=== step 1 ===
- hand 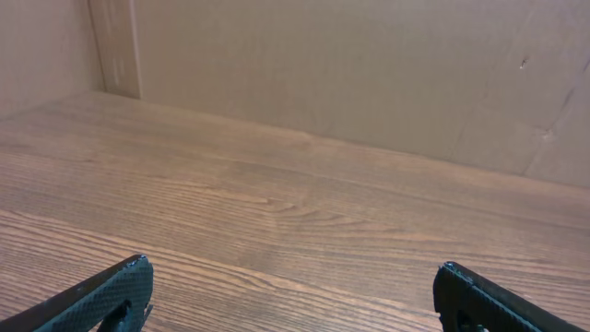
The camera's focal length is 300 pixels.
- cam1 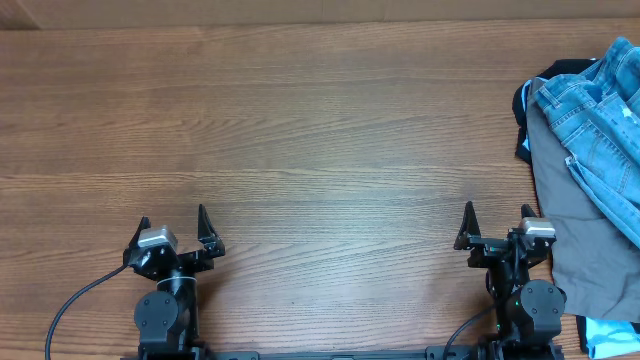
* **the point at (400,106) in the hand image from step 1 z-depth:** 22.5 in
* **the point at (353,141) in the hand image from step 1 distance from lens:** 24.2 in
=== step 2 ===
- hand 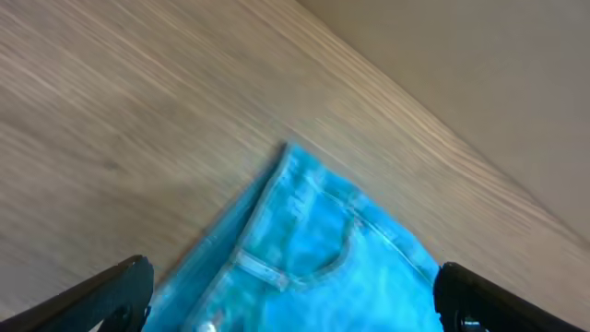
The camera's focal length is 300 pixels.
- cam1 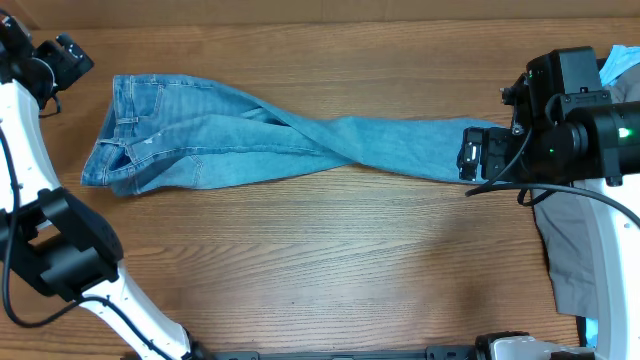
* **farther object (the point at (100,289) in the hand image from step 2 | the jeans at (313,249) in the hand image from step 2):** the jeans at (313,249) in the hand image from step 2
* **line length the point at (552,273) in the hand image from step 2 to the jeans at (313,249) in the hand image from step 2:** 13.7 in
